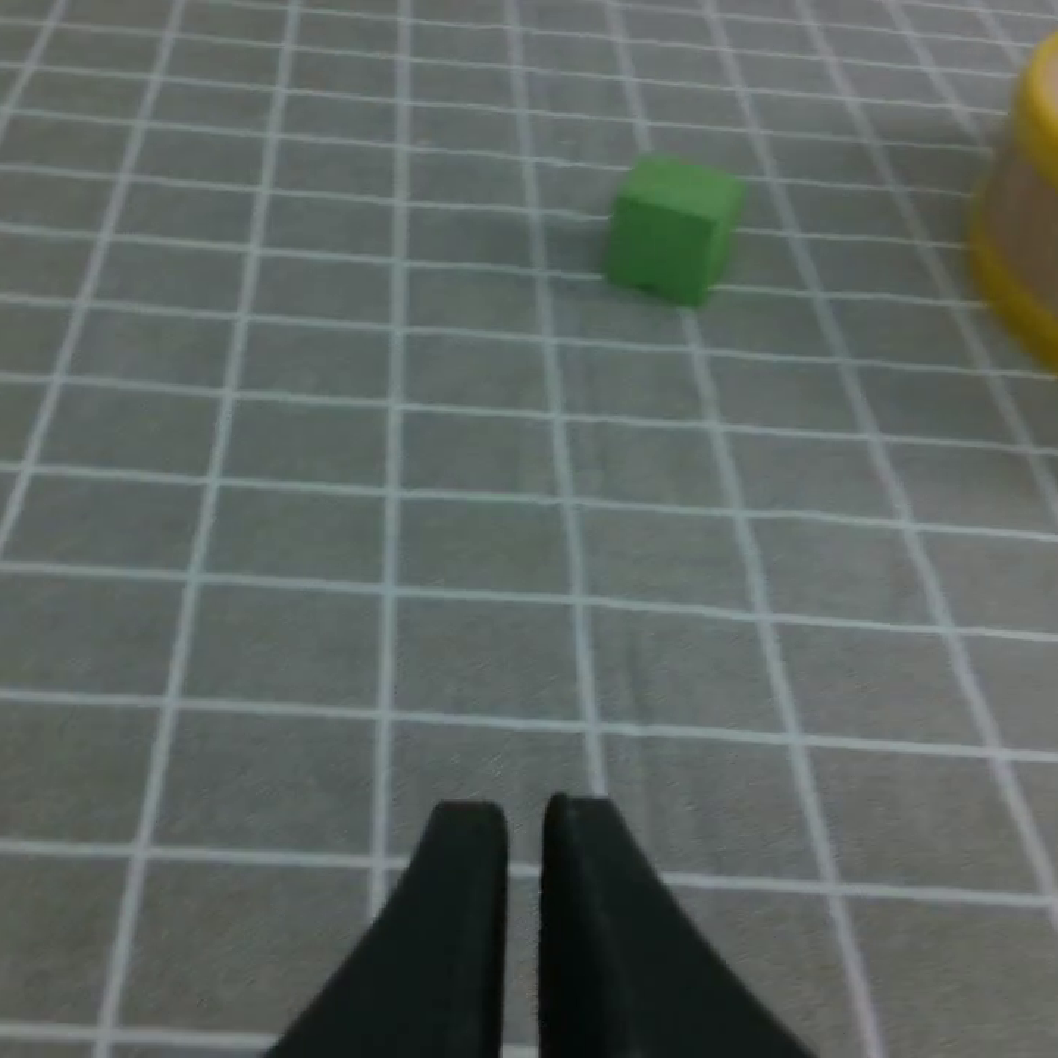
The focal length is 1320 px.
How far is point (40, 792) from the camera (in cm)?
27.5
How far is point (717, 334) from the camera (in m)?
0.42
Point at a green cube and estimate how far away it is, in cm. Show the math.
Pixel: (673, 227)
Opposite edges: (654, 297), (686, 164)
Span in pixels = √((686 − 654)² + (297 − 164)²) = 137 px
Actual span ≈ 4.2 cm
Distance = focal length × actual span / span in pixels = 1320 × 4.2 / 137 = 40.5 cm
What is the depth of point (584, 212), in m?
0.46
